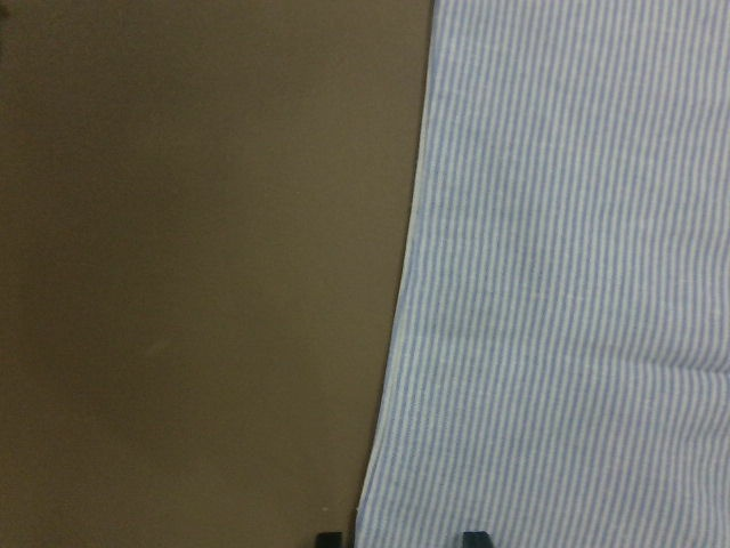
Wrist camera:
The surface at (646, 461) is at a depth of 15.1cm.
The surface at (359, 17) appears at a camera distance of 15.7cm.
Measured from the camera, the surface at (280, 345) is 15.7cm away.
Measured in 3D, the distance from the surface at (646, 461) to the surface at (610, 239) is 6.4cm.
